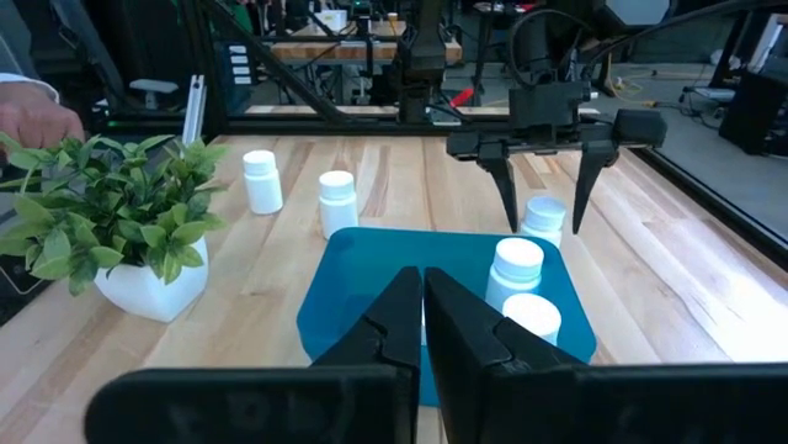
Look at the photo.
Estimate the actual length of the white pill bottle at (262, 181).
7.6 cm
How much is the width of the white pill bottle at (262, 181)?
4.0 cm
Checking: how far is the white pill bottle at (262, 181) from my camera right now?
47.3 cm
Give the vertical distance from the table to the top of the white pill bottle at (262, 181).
6.9 cm
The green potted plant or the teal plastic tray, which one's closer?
the green potted plant
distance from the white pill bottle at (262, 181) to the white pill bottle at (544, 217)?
31.4 cm
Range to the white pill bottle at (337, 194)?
41.3 cm
